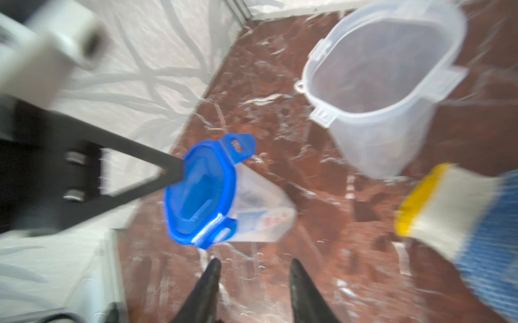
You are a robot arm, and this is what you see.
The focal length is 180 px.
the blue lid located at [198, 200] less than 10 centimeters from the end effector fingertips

Yes

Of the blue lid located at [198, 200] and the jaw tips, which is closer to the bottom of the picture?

The jaw tips

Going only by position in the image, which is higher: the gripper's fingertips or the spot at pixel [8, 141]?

The spot at pixel [8, 141]

